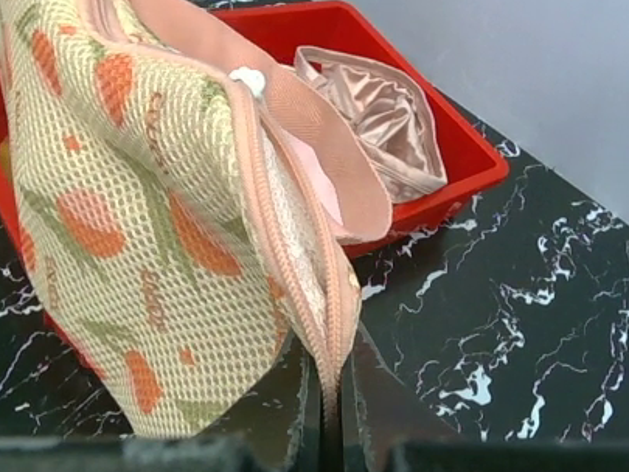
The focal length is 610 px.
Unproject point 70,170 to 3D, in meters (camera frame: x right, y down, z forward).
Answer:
(-0.074, -0.020, 0.189)

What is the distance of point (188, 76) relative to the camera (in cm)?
14.0

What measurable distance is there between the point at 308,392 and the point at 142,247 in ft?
0.32

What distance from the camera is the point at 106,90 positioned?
161 mm

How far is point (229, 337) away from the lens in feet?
0.54

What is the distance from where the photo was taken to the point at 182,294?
6.82 inches

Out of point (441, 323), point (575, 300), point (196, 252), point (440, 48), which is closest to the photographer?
point (196, 252)

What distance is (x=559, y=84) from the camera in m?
0.70

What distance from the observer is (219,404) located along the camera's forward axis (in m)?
0.17

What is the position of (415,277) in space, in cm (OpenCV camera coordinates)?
(9.6, 3.9, 57.6)

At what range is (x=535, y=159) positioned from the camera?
76.3cm

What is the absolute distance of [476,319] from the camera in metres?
0.56

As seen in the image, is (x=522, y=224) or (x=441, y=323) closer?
(x=441, y=323)

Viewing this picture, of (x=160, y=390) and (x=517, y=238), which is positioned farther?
(x=517, y=238)

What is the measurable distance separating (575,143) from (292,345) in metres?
0.70

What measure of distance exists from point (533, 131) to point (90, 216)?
0.67m

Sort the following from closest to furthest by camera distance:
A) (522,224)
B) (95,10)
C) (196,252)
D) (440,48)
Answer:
(196,252), (95,10), (522,224), (440,48)

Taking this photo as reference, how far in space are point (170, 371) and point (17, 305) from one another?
0.31m

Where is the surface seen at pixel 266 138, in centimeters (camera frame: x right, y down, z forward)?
(-1.0, -2.1, 13.0)

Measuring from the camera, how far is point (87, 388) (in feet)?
1.38

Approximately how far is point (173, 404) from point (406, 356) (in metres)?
0.35

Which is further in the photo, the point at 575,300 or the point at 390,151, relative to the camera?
the point at 575,300

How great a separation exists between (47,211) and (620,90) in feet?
2.14
